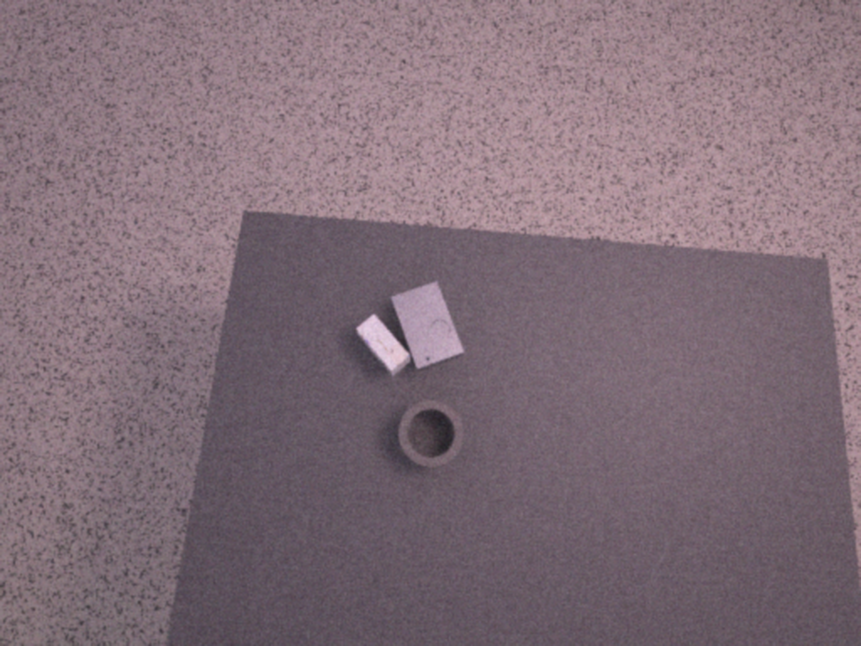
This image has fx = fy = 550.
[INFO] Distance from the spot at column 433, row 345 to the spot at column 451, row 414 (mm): 121
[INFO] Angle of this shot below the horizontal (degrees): 76
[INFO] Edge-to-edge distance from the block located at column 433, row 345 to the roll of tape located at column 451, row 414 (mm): 56
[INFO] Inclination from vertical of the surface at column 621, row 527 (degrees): 90
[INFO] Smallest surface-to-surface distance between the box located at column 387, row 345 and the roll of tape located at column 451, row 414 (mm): 66
